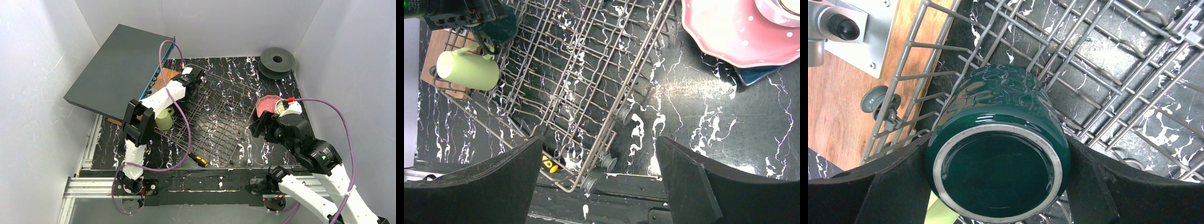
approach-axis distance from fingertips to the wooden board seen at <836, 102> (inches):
4
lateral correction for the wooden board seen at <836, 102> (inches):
9 to the left
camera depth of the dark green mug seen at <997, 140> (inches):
4
